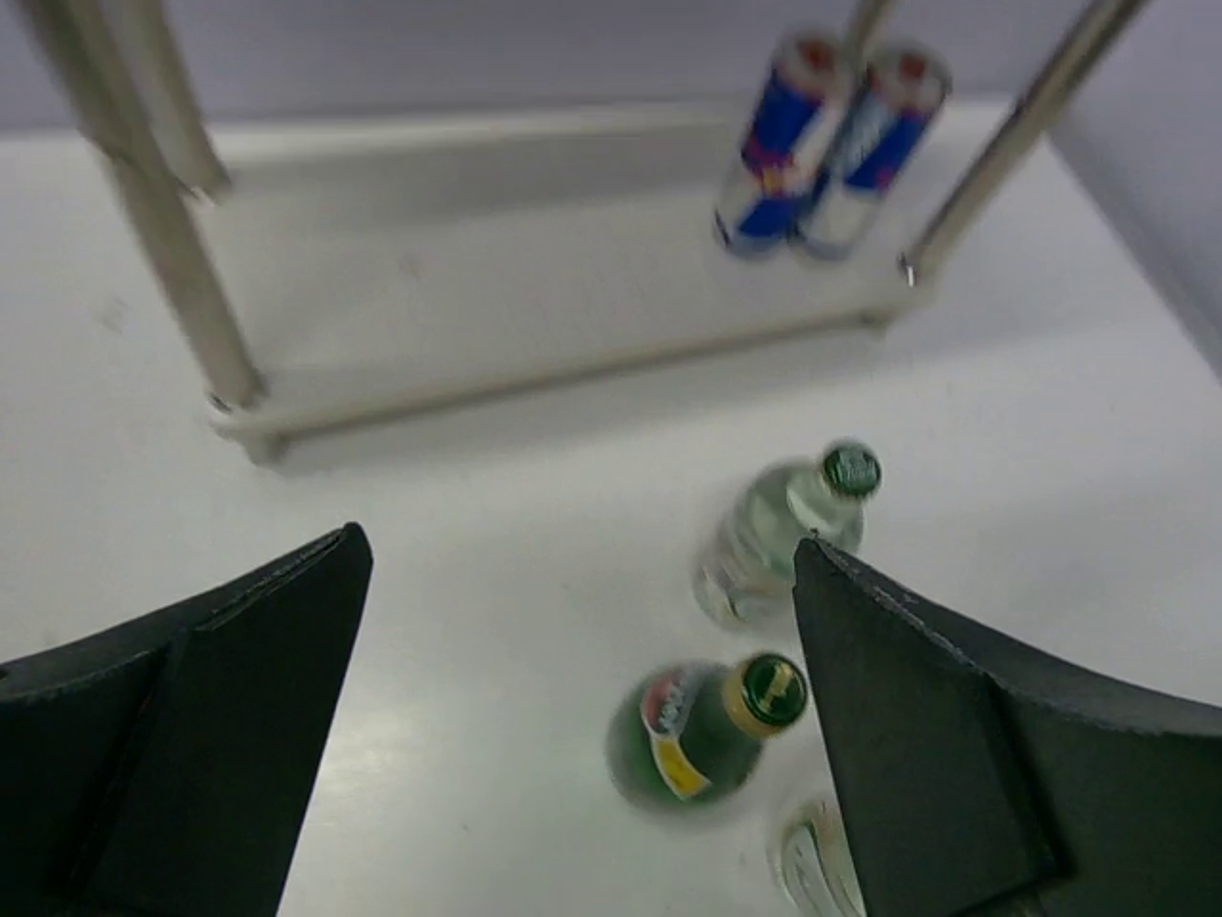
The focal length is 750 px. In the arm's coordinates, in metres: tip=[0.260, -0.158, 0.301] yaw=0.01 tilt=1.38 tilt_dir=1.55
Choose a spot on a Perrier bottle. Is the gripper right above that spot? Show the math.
Perrier bottle: at (690, 730)
Spot straight below the gripper: (490, 751)
Gap right in the image ~ 0.072 m
Gap up in the image ~ -0.006 m, after correcting for the viewing angle (in raw pixels, the point is above the landing spot)
Image right, in the arm's axes = (cos(yaw), sin(yaw)) = (cos(0.01), sin(0.01)) = (1.000, 0.010)
Image up, in the arm's axes = (-sin(yaw), cos(yaw)) = (-0.010, 1.000)
Move = gap right * image right + gap up * image up = 0.072 * (1.000, 0.010) + (-0.006) * (-0.010, 1.000) = (0.072, -0.005) m
Target = tip + move = (0.260, -0.158) + (0.072, -0.005) = (0.332, -0.163) m
Distance to move = sqrt(0.072**2 + (-0.005)**2) = 0.072 m
Lined up (within 0.02 m)? 0.072 >= 0.02, so no
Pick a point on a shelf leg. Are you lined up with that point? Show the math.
Shelf leg: at (73, 37)
Spot straight below the gripper: (490, 751)
Gap right in the image ~ -0.156 m
Gap up in the image ~ 0.163 m
Image right, in the arm's axes = (cos(yaw), sin(yaw)) = (cos(0.01), sin(0.01)) = (1.000, 0.010)
Image up, in the arm's axes = (-sin(yaw), cos(yaw)) = (-0.010, 1.000)
Move = gap right * image right + gap up * image up = -0.156 * (1.000, 0.010) + 0.163 * (-0.010, 1.000) = (-0.158, 0.161) m
Target = tip + move = (0.260, -0.158) + (-0.158, 0.161) = (0.102, 0.003) m
Distance to move = sqrt((-0.158)**2 + 0.161**2) = 0.226 m
Lined up (within 0.02 m)? 0.226 >= 0.02, so no
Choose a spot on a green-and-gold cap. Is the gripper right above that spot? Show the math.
Green-and-gold cap: at (850, 469)
Spot straight below the gripper: (490, 751)
Gap right in the image ~ 0.137 m
Gap up in the image ~ 0.101 m
Image right, in the arm's axes = (cos(yaw), sin(yaw)) = (cos(0.01), sin(0.01)) = (1.000, 0.010)
Image up, in the arm's axes = (-sin(yaw), cos(yaw)) = (-0.010, 1.000)
Move = gap right * image right + gap up * image up = 0.137 * (1.000, 0.010) + 0.101 * (-0.010, 1.000) = (0.136, 0.102) m
Target = tip + move = (0.260, -0.158) + (0.136, 0.102) = (0.396, -0.056) m
Distance to move = sqrt(0.136**2 + 0.102**2) = 0.170 m
Lined up (within 0.02 m)? 0.170 >= 0.02, so no
